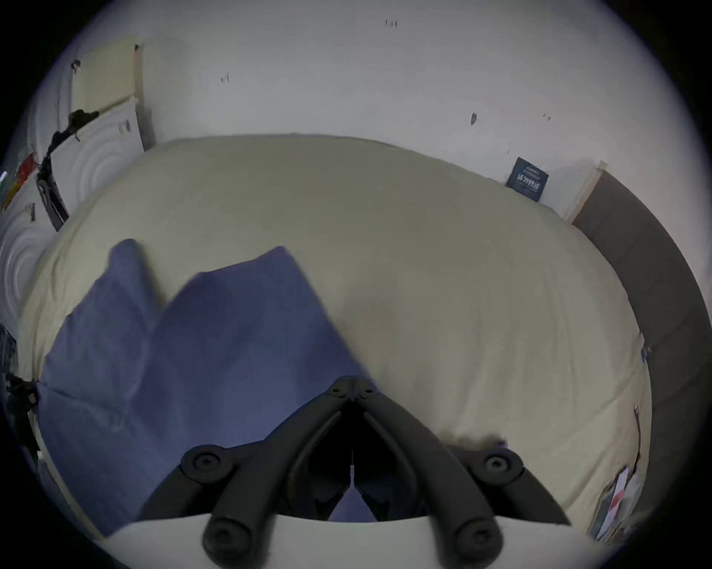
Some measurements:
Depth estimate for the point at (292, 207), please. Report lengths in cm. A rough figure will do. 27 cm
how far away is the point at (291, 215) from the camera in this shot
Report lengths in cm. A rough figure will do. 26 cm
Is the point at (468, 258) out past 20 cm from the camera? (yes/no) Yes
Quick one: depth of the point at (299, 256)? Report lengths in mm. 218 mm
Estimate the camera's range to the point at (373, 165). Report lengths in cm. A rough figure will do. 42 cm
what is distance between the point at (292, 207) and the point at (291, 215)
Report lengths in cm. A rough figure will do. 2 cm
